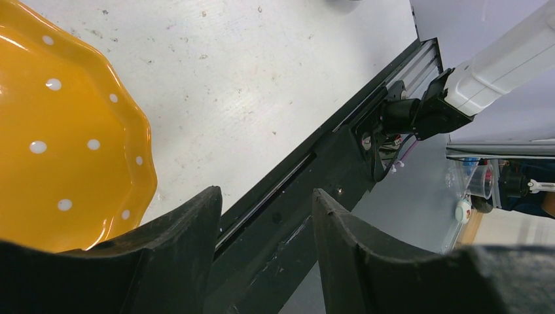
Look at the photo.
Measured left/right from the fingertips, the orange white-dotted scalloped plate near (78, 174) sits 5 inches to the left.
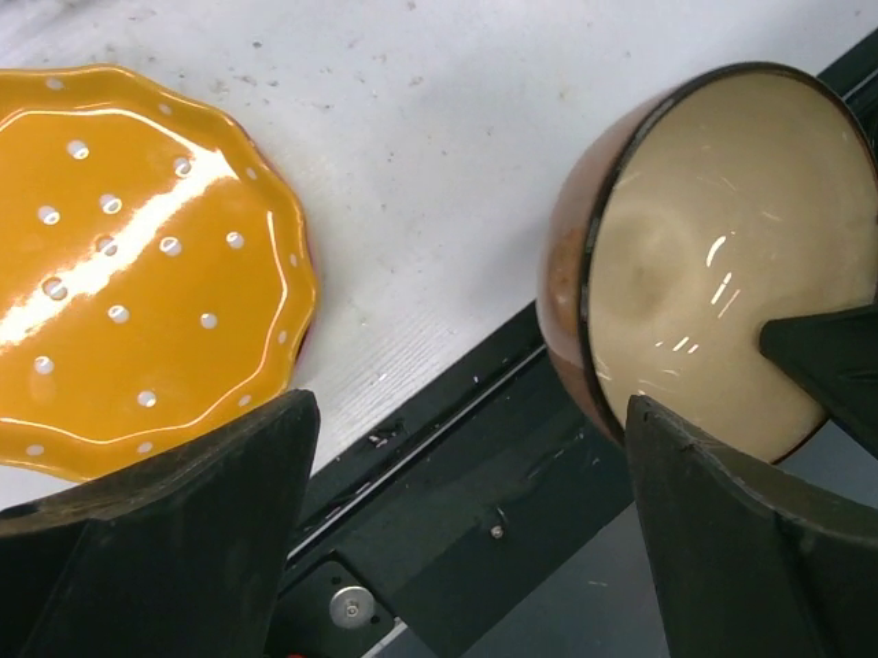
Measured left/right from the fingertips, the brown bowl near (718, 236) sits 4 inches to the right.
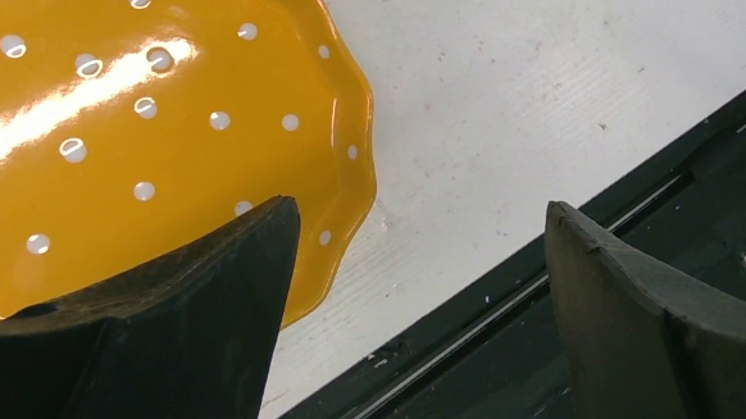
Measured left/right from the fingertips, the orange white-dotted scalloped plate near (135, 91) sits 5 inches to the left.
